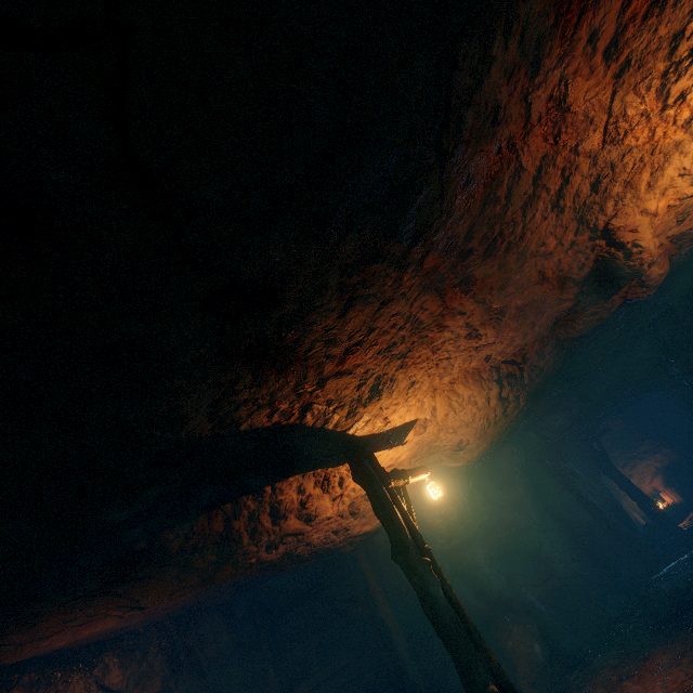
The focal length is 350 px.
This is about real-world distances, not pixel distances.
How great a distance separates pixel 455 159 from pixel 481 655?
18.6 ft

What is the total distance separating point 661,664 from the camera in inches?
221

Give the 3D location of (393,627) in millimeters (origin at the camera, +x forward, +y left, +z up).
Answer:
(8781, -1194, -7121)

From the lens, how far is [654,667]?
566 centimetres

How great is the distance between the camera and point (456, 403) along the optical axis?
7.80 meters

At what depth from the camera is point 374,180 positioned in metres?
2.91

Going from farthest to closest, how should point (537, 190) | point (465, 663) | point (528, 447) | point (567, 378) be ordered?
point (528, 447)
point (567, 378)
point (537, 190)
point (465, 663)

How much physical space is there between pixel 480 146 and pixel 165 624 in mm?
12432

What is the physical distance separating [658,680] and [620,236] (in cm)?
695

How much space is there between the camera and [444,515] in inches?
399

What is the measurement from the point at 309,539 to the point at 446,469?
4.31 meters

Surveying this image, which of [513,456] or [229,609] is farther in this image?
[513,456]

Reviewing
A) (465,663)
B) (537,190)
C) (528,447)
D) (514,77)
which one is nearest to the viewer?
(514,77)

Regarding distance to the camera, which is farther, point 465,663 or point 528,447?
point 528,447

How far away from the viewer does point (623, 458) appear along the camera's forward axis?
736 inches

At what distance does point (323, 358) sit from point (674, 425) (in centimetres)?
2200

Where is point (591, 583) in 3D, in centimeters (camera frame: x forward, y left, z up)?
(1108, -784, -756)

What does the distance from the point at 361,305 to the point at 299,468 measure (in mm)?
3479

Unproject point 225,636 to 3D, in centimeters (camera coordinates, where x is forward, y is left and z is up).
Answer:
(991, 345, -829)

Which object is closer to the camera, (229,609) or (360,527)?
(360,527)

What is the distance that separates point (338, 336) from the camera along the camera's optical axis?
4039mm

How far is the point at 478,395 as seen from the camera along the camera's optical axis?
779 cm

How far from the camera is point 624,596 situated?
10.5 meters
